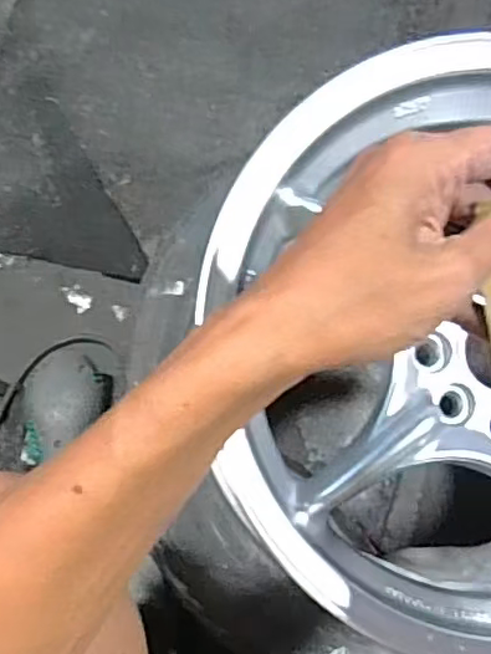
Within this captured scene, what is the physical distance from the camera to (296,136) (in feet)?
1.52

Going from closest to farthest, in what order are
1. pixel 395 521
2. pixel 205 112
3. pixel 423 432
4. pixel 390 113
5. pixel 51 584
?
pixel 51 584
pixel 423 432
pixel 390 113
pixel 395 521
pixel 205 112

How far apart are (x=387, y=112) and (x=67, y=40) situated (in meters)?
0.49

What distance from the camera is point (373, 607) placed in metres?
0.41

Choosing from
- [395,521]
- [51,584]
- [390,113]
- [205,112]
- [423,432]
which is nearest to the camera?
[51,584]

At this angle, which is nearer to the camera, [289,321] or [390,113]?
[289,321]

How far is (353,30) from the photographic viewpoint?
87.6 centimetres

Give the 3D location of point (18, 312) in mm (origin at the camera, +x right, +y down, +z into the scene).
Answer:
(-247, -12, 774)

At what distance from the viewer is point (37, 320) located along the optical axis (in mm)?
775

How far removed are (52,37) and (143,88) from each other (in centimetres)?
11.7

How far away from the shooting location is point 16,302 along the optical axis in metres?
0.78

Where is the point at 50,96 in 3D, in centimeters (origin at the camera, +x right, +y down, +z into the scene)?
(-21.9, -25.4, 82.9)

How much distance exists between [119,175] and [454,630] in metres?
0.59

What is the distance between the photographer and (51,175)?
806 mm

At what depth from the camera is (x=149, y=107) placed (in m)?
0.84

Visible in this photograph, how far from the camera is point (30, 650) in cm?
25.4

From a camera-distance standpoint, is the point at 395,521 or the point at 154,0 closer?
the point at 395,521

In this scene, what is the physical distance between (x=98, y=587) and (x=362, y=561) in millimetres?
226

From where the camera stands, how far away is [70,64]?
0.84 metres

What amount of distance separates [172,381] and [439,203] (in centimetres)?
12.0

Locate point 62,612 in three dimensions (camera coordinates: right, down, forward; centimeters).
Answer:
(-7.0, 10.9, 25.7)

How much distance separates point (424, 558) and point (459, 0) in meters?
0.66

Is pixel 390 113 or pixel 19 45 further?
pixel 19 45
